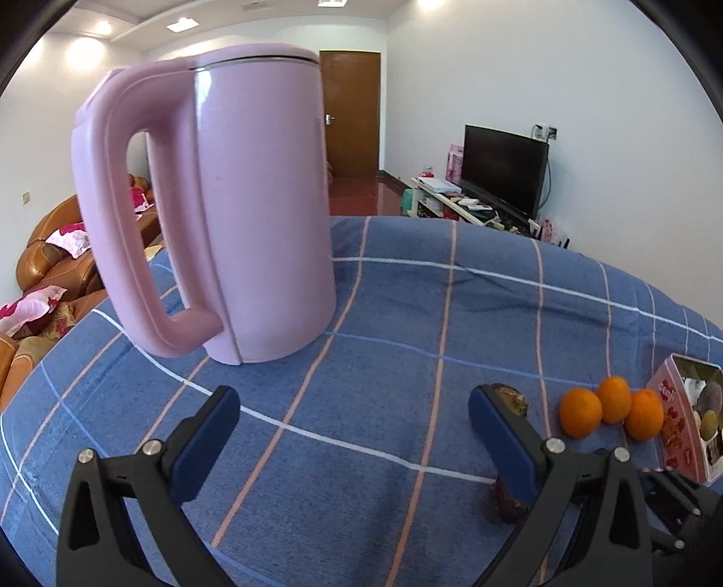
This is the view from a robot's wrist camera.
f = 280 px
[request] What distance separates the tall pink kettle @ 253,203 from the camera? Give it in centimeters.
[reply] about 13.7 cm
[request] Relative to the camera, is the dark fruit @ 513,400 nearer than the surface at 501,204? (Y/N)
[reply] Y
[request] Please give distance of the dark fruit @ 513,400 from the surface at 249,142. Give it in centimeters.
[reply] about 21.2 cm
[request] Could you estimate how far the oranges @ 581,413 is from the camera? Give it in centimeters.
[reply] about 12.9 cm
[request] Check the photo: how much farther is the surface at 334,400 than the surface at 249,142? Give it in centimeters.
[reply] about 5.9 cm
